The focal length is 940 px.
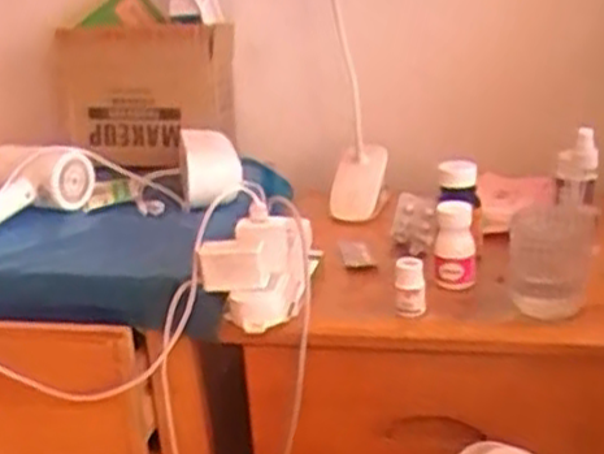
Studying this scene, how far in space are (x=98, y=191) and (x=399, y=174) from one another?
0.501m

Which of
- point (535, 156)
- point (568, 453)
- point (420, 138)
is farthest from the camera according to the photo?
point (420, 138)

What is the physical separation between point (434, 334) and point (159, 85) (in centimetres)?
53.9

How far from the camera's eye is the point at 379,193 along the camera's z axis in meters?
1.171

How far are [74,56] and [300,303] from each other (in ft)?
1.762

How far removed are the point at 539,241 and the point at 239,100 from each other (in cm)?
57.5

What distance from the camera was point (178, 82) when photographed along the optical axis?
3.947 ft

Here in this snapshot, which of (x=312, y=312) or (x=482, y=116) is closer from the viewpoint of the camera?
(x=312, y=312)

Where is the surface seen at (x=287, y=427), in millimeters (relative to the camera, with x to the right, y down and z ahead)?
(-14, 197, 933)

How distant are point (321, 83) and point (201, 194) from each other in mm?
211

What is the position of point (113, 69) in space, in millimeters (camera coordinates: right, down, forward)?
(-243, -203, 1221)

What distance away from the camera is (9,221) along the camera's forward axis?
1.058m

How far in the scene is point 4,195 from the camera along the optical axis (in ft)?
3.529

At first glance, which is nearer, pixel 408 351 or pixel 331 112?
pixel 408 351

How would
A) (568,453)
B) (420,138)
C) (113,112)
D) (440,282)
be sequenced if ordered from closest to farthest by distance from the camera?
(568,453)
(440,282)
(113,112)
(420,138)

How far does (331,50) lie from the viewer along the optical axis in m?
1.110

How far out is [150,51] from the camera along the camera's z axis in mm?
1212

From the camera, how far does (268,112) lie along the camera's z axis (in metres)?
1.241

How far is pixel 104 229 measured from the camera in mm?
1033

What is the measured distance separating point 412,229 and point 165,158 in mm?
352

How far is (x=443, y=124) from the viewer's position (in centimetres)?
133.4

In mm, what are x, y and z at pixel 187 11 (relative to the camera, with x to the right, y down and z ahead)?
(-144, -273, 1187)

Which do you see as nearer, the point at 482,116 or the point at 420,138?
the point at 482,116
